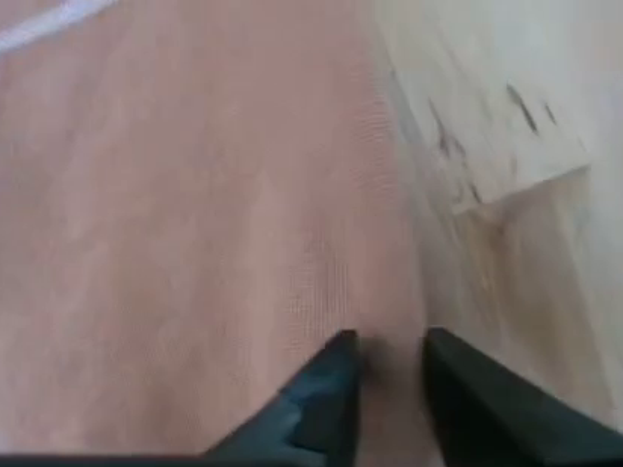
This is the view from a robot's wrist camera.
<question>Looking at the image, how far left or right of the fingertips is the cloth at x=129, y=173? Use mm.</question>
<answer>80 left</answer>
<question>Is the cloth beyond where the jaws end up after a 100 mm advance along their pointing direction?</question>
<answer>No.</answer>
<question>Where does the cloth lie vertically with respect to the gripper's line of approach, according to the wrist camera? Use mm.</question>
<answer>30 up</answer>
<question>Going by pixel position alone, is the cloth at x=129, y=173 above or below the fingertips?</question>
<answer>Above.</answer>
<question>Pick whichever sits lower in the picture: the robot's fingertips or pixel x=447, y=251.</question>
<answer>The robot's fingertips.</answer>
